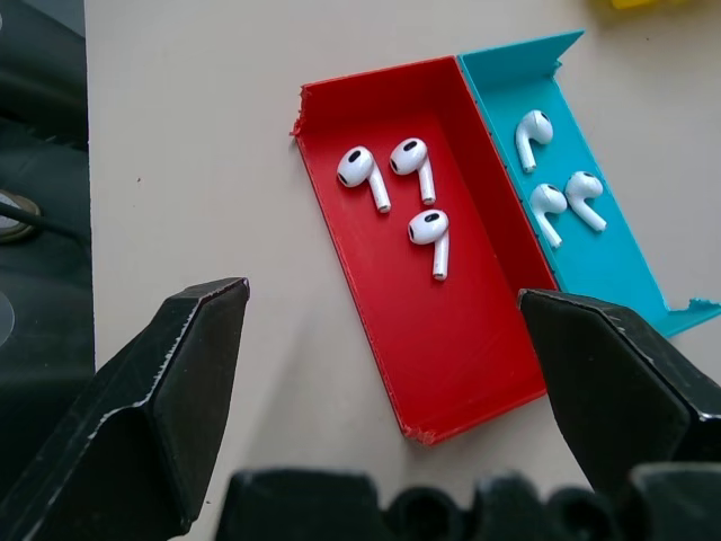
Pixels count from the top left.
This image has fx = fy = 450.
Question: For the red tray @ (448, 340), is its width over 20 cm?
Answer: No

Question: Measure the red tray @ (448, 340) for me, longest side. Round it.
Answer: 15 cm

Question: How far does the camera sit from the red tray @ (448, 340)? Round it.
Answer: 19 cm

